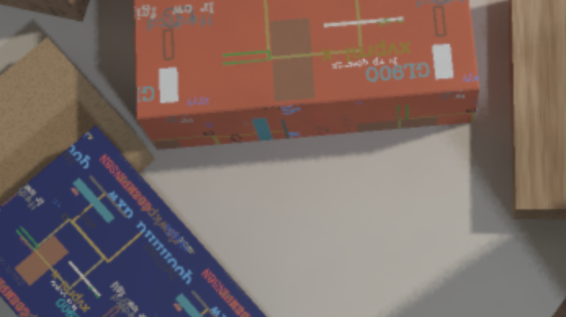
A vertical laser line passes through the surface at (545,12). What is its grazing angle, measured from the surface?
about 90°
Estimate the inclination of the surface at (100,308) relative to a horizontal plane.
about 11°
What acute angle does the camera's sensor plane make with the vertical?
about 73°
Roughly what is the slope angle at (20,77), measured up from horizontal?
about 0°
